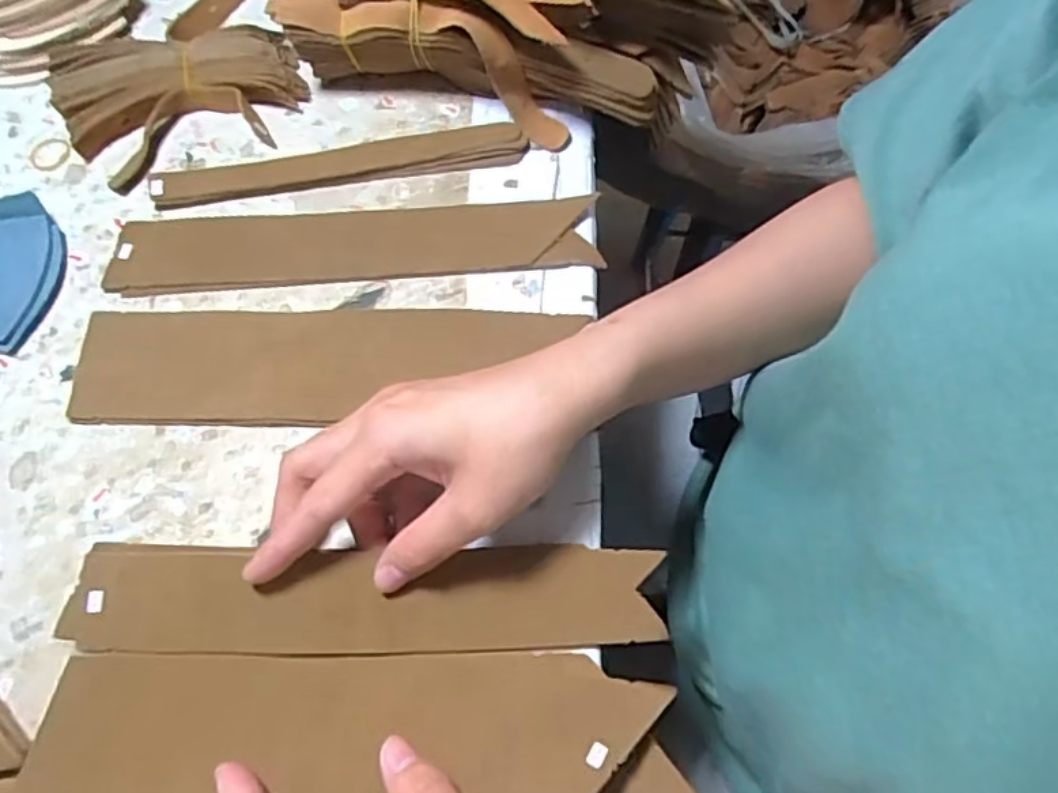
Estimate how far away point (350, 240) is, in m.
0.375
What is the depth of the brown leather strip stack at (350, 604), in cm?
30.4
